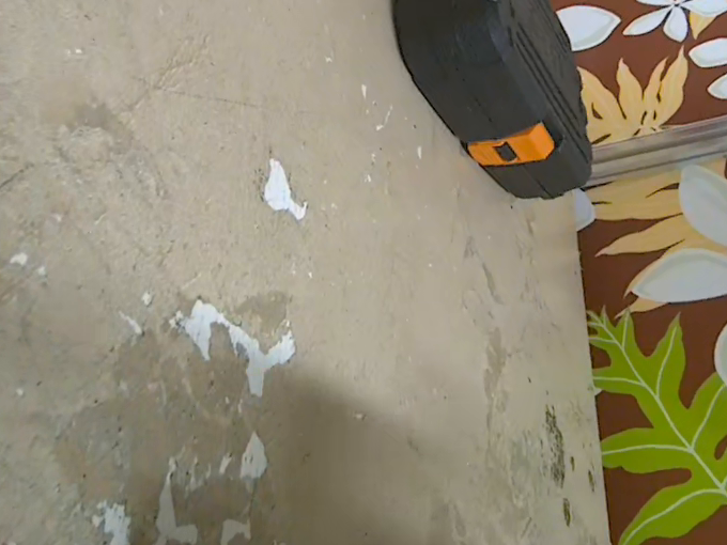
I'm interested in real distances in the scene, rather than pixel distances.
Straight-line distance, pixel 206,79 to pixel 304,540: 16.3 cm.
From the lens, pixel 199,441 is about 23.8 cm away.
Pixel 304,540 sits 28.2 cm from the camera.
Pixel 352,126 has a depth from the camera of 36.3 cm.
Pixel 355,331 has a depth from the camera of 33.7 cm.
Measured from the camera, pixel 600,400 is 81.3 cm away.
